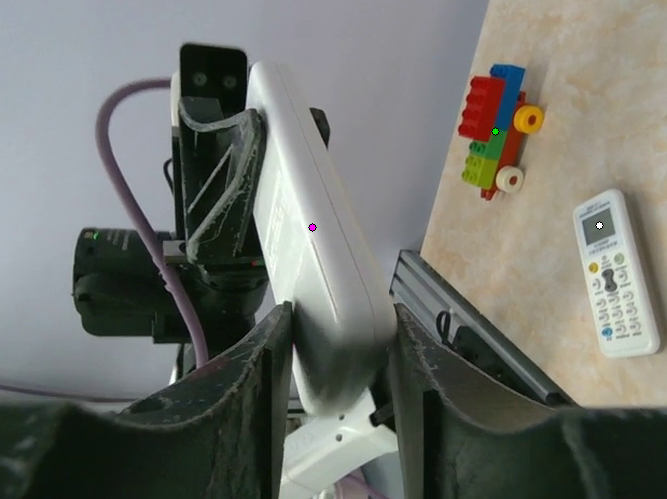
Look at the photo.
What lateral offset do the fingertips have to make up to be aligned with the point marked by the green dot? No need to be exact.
right 0.15 m
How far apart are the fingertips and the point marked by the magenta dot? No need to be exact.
about 0.03 m
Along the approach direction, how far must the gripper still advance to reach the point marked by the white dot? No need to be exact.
about 0.18 m
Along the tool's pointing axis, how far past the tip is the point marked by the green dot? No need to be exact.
about 0.32 m
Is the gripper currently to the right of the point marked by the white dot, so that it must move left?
no
